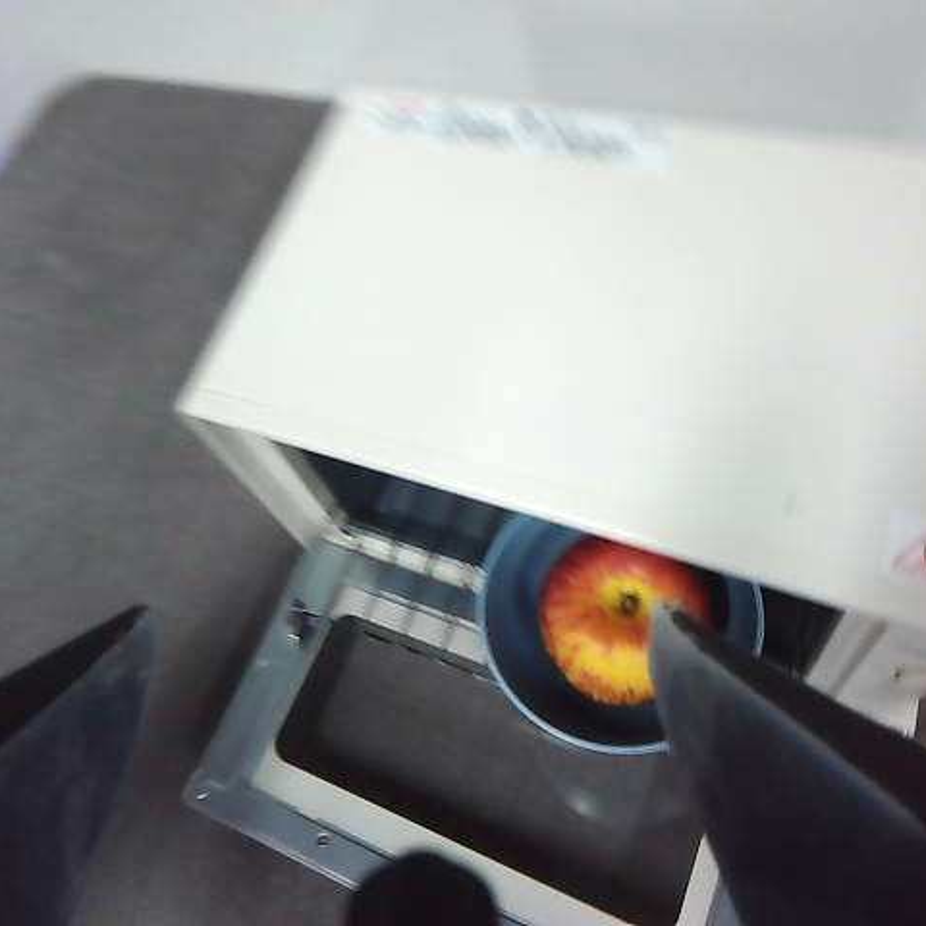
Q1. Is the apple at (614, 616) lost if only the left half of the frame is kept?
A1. Yes.

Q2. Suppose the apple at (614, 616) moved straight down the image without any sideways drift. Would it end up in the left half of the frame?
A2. No.

